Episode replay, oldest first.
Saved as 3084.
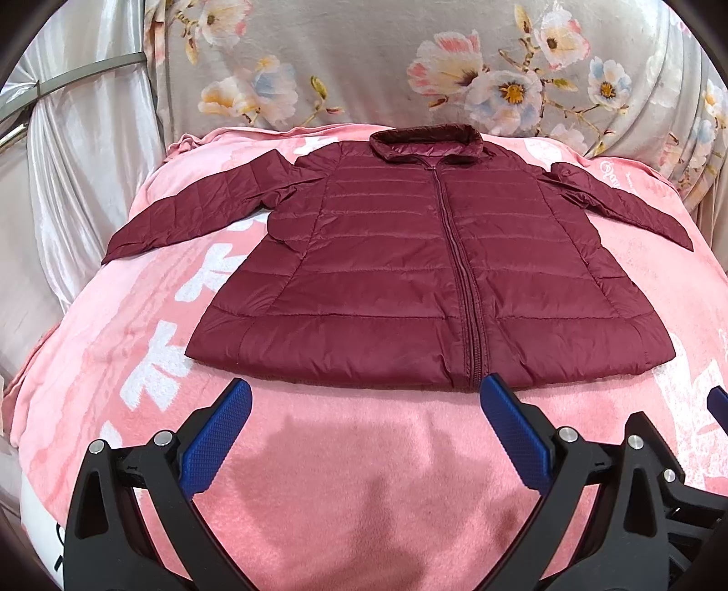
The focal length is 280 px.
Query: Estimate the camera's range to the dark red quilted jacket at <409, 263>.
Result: Roughly 26.9 centimeters.
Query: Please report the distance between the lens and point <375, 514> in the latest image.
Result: Roughly 13.9 centimeters.
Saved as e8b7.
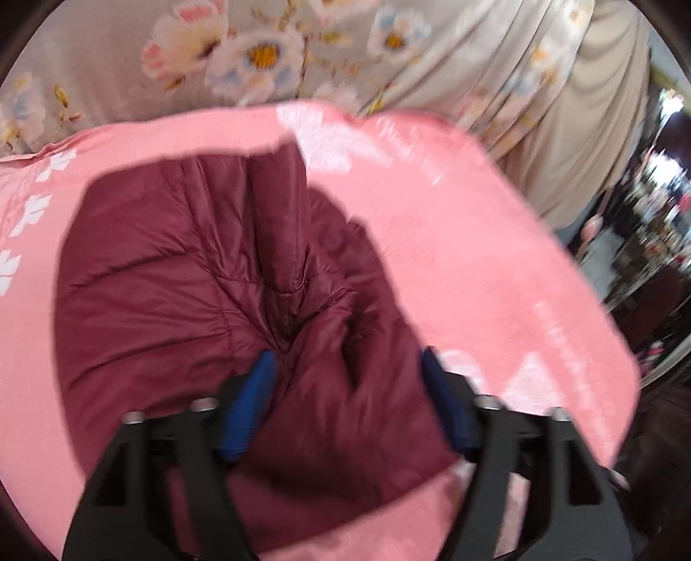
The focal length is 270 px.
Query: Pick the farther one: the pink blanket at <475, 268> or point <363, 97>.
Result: Point <363, 97>.
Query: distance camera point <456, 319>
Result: Roughly 27.1 centimeters.
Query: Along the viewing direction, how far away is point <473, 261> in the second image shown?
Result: Roughly 34.7 centimeters.
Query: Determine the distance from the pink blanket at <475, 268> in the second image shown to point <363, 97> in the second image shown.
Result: Roughly 50.7 centimeters.
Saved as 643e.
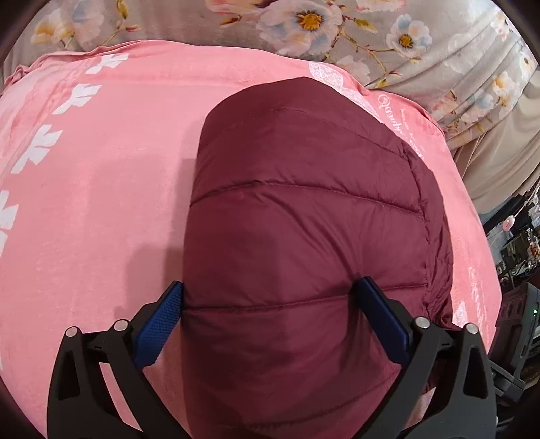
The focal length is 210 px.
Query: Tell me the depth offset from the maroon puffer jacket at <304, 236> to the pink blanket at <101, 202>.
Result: Roughly 6.1 centimeters.
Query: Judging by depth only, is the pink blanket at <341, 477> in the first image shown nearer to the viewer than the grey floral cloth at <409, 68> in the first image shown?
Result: Yes.
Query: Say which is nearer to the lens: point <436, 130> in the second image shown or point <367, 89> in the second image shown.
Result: Point <367, 89> in the second image shown.
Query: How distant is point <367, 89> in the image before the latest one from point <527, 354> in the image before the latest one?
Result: Roughly 64.6 centimeters.
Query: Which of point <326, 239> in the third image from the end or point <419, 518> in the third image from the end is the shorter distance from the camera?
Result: Point <419, 518> in the third image from the end.
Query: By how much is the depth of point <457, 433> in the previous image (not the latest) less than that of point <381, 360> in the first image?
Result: 12.8 centimeters.
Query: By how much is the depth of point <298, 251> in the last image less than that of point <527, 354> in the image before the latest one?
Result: 16.4 centimeters.
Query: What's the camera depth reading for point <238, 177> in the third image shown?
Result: Roughly 10.9 centimeters.
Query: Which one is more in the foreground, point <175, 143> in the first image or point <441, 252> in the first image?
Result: Point <441, 252> in the first image.
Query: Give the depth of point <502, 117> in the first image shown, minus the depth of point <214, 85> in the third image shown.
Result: 20.2 centimeters.
